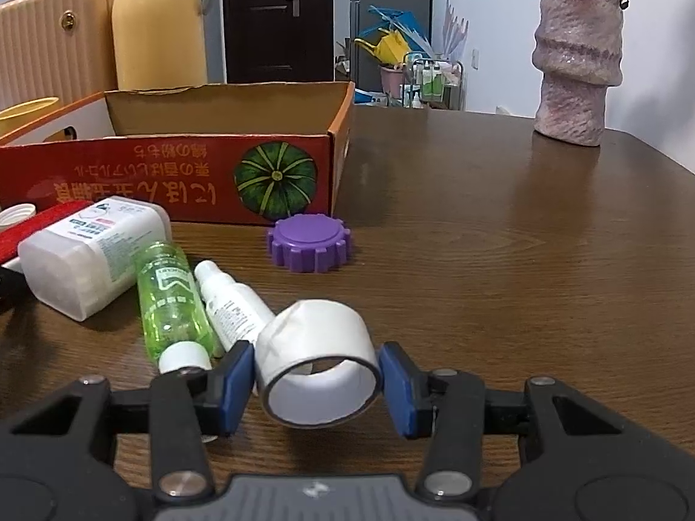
Estimate the white tape roll's real width, not how big it looks in the image. Measure in inches. 1.4 inches or so.
I want to know how far the white tape roll at (x=317, y=354) is from the brush at (x=8, y=245). Measure in inches. Approximately 9.8 inches.
depth from camera for the white tape roll
Measure in inches. It's roughly 4.9 inches from the lens.
